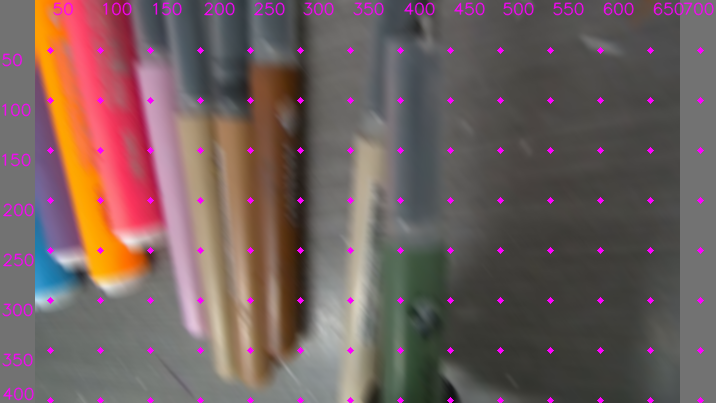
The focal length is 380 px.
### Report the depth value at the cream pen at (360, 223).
9.4 cm

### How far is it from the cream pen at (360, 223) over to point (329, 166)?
2.0 cm

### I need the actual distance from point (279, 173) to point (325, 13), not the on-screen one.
3.9 cm

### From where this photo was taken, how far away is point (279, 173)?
10.2 cm

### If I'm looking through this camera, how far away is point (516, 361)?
9.5 cm

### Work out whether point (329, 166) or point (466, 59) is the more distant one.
Point (329, 166)

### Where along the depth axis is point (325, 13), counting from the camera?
9.5 cm

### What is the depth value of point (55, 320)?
18.8 cm

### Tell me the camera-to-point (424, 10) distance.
7.9 cm

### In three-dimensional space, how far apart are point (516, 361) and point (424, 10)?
8.3 cm

